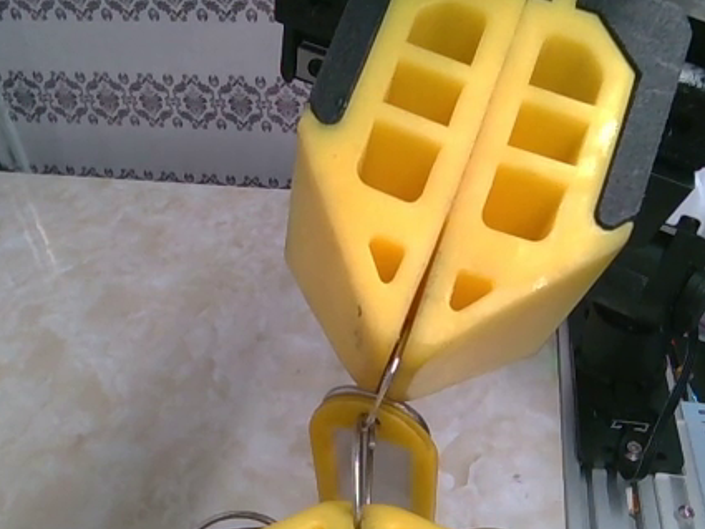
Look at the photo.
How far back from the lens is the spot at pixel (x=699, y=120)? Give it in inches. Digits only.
5.4
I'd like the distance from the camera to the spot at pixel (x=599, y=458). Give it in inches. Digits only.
17.5
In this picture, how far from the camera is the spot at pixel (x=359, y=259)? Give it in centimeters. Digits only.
9.1
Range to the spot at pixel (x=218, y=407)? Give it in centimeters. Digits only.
51.0
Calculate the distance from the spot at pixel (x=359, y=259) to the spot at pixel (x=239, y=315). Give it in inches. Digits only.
20.5
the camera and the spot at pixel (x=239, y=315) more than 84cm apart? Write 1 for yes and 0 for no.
0
